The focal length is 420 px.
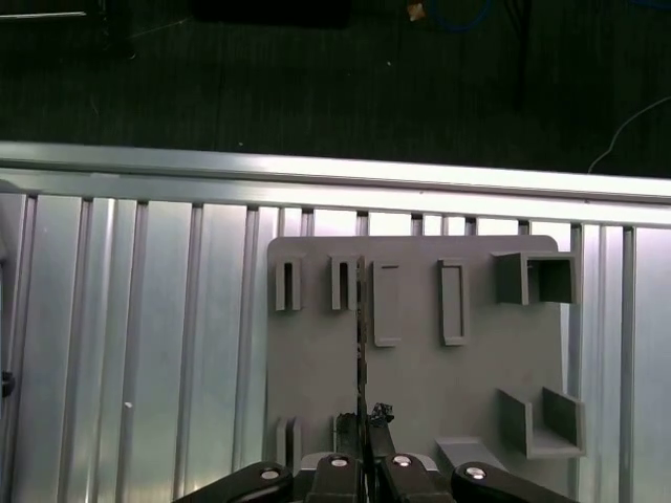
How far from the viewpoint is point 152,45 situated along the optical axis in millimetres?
1124

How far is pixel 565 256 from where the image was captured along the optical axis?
0.845ft

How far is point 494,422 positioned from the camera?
0.946ft

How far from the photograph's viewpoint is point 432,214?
30.3 cm

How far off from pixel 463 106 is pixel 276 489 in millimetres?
1212

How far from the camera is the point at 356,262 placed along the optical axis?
0.274 m

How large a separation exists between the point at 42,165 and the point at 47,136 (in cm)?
101.9

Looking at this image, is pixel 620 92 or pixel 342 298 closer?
pixel 342 298

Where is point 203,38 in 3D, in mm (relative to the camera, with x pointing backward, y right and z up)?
(-1129, -357, 601)

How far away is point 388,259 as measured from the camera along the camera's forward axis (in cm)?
29.3

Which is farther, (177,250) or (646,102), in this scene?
(646,102)

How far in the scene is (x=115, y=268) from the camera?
294 mm

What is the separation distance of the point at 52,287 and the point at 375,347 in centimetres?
23.2

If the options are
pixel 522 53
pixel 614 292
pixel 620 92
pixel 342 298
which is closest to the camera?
pixel 342 298

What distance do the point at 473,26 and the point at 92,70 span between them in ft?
3.486

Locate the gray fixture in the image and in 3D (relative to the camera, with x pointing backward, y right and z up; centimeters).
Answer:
[472,389], at (-29.0, 9.7, -9.3)

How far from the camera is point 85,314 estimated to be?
0.291 m

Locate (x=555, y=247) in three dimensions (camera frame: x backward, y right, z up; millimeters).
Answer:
(-299, 160, 7)
